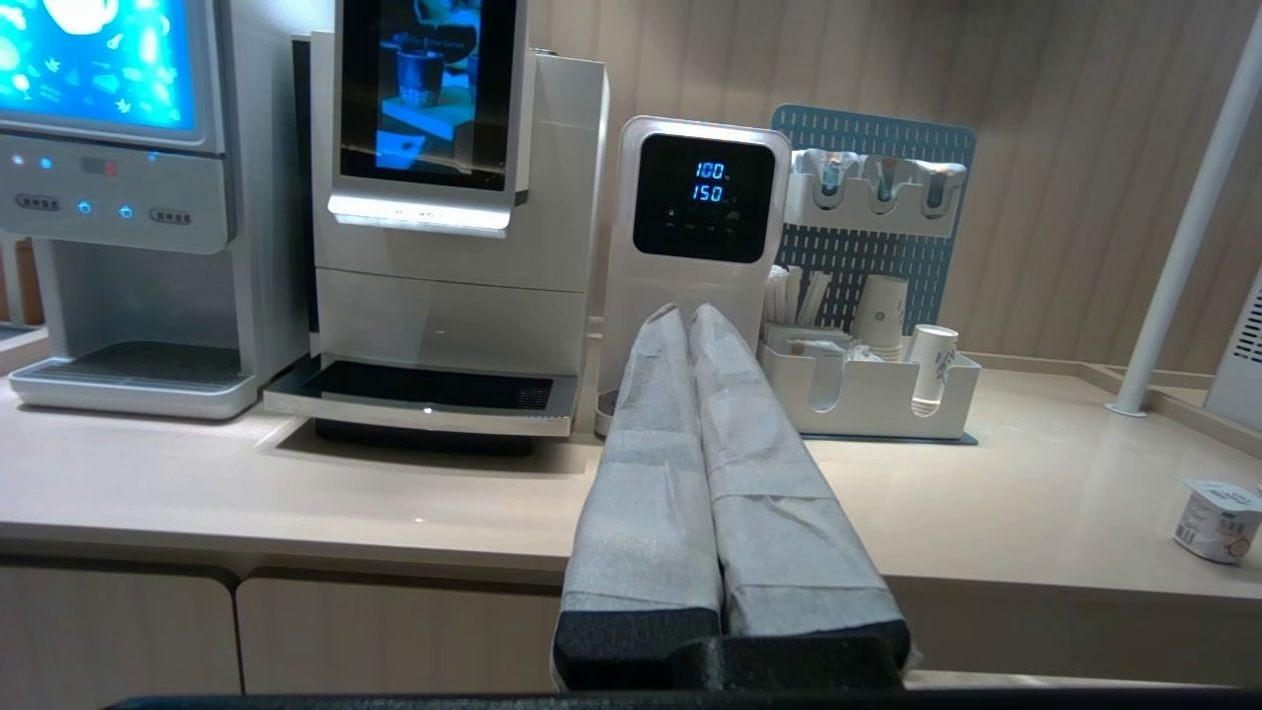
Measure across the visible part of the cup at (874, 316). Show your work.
Actual size ~ 5.9 cm
Opposite edges: (856, 314), (903, 319)
Size in pixels = sqrt((903 - 856)**2 + (319 - 314)**2) = 47 px
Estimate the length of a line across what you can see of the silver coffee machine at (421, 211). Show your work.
Actual size ~ 29.5 cm
Opposite edges: (312, 201), (594, 229)
Size in pixels = sqrt((594 - 312)**2 + (229 - 201)**2) = 283 px
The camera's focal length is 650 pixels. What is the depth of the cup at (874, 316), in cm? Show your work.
Depth = focal length * actual size / size in pixels = 650 * 5.9 / 47 = 81.6 cm
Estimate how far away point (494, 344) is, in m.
0.72
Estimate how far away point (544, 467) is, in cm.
65.6
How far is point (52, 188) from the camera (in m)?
0.60
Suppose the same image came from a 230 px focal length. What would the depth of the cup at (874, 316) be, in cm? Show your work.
Depth = focal length * actual size / size in pixels = 230 * 5.9 / 47 = 28.9 cm
